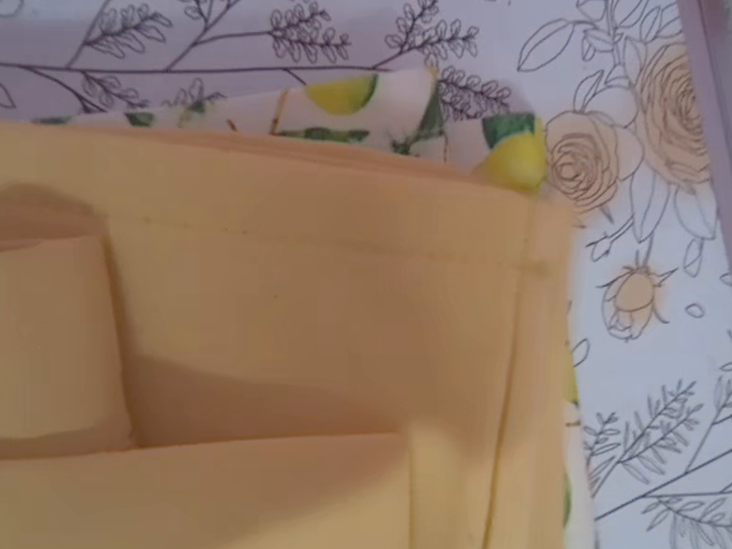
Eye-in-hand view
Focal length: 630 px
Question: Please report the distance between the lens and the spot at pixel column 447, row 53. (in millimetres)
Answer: 172 millimetres

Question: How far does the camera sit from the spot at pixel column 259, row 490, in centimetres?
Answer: 11.7 centimetres

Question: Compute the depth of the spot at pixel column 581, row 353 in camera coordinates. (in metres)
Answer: 0.172 metres

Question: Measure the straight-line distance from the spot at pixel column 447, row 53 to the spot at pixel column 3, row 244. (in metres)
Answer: 0.113 metres

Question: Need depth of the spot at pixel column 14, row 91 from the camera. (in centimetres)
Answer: 15.2 centimetres

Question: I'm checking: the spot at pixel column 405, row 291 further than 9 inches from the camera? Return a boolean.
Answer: false

